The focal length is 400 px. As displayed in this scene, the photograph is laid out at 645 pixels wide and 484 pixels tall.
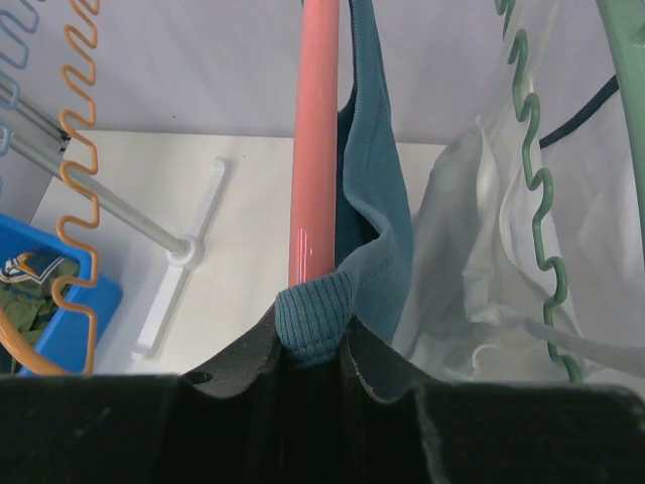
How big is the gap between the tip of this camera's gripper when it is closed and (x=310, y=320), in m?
0.053

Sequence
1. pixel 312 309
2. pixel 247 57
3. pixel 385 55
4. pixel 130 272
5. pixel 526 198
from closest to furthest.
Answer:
1. pixel 312 309
2. pixel 526 198
3. pixel 385 55
4. pixel 247 57
5. pixel 130 272

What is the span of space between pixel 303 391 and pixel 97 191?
472mm

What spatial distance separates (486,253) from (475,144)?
0.256ft

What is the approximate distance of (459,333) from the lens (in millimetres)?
379

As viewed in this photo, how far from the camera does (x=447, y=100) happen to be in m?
0.583

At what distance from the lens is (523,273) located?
0.229 m

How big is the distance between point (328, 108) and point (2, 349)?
0.782 metres

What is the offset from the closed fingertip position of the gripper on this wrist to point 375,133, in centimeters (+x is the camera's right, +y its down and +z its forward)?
(2.5, -6.6, 1.3)

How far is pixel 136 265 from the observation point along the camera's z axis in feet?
2.329

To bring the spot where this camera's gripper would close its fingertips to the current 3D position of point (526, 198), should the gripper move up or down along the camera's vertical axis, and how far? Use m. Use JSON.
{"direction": "up", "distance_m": 0.048}

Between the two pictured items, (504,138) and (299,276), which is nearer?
(299,276)

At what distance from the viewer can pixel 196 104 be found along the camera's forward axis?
2.372 ft

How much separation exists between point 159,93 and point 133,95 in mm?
61

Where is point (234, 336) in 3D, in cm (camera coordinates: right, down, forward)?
(-13.9, 14.3, 62.1)

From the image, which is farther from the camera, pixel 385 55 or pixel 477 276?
pixel 385 55

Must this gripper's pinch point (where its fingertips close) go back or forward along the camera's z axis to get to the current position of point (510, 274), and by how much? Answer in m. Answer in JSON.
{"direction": "forward", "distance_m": 0.098}

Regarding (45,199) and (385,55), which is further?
(45,199)

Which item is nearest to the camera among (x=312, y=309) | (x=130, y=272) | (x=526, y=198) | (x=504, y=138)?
(x=312, y=309)

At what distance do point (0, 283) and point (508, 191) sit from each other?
2.655ft

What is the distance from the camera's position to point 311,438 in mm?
95

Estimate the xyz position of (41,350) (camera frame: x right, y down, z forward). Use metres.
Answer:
(-0.384, 0.143, 0.533)

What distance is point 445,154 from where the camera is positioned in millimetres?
310

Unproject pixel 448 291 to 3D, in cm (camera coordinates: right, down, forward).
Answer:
(12.6, 4.6, 39.3)

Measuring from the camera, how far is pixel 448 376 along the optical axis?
1.315 ft

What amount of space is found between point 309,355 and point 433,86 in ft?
1.832

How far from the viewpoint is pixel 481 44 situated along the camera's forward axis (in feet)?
1.602
